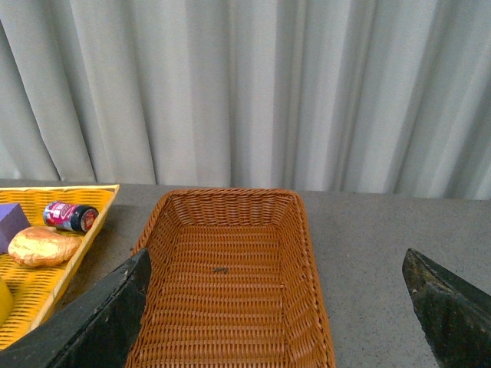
In the direction the fingers point, how far is the brown basket at (234, 297) ahead of the jaws, in centimeters?
20.7 cm
I'd like to know the vertical offset, gripper frame, from my fingers' line to the brown basket at (234, 297). Report lengths in centimeters.
26.5 cm down
Which way is the brown basket at (234, 297) from the gripper, left or right?
left
